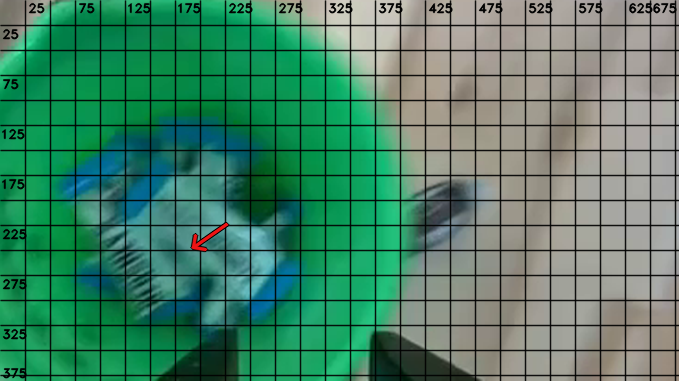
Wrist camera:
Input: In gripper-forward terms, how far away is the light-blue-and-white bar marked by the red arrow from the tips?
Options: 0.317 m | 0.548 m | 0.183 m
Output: 0.183 m
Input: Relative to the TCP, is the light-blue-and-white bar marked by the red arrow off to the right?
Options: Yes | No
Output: No
